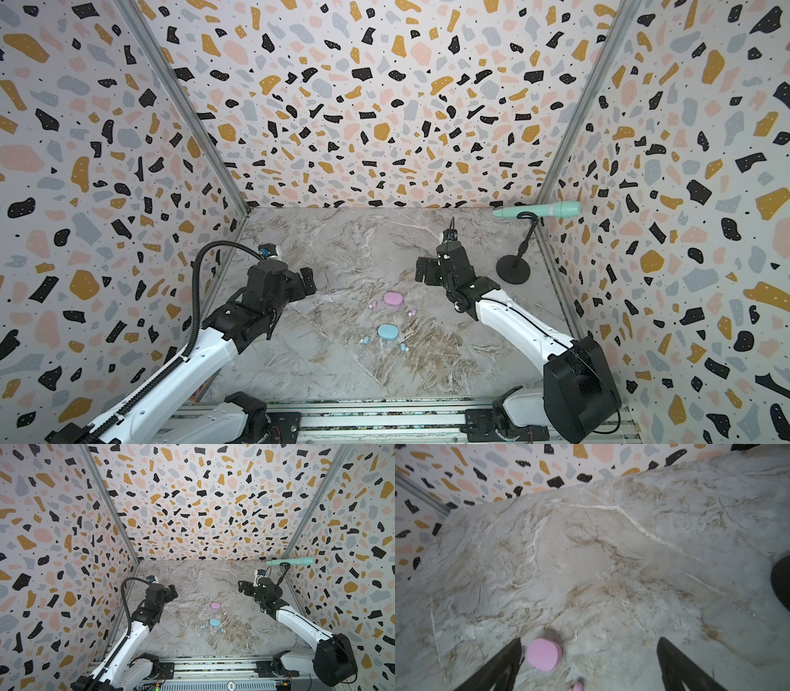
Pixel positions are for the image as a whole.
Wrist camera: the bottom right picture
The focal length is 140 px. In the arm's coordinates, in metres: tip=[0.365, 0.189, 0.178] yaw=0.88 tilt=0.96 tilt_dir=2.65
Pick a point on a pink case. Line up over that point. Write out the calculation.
Pink case: at (544, 654)
Where the gripper would land: (614, 642)
Error right in the picture ≈ -0.114 m
Error up in the picture ≈ -0.016 m
Picture right, in the arm's axes = (cos(yaw), sin(yaw)) = (cos(0.88), sin(0.88)) = (0.637, 0.771)
Picture up, in the arm's axes = (-sin(yaw), cos(yaw)) = (-0.771, 0.637)
Move = error right × picture right + error up × picture up = -0.114 × (0.637, 0.771) + (-0.016) × (-0.771, 0.637) = (-0.060, -0.098) m
New position = tip + move = (0.365, 0.189) + (-0.060, -0.098) = (0.305, 0.091) m
Length of the move = √((-0.060)² + (-0.098)²) = 0.115 m
Lined up before the move (within 0.02 m)? 0.115 ≥ 0.02, so no
